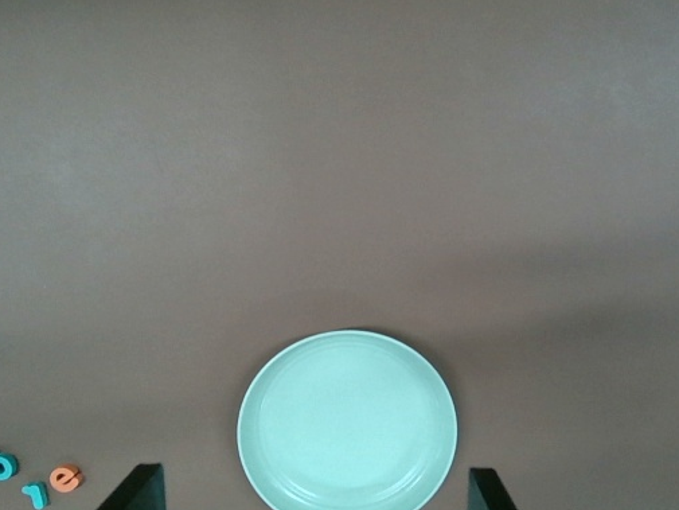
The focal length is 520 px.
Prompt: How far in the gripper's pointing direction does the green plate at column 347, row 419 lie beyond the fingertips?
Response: 315 millimetres

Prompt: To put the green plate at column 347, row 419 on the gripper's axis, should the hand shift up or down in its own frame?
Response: down

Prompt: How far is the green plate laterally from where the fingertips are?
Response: right: 6 millimetres

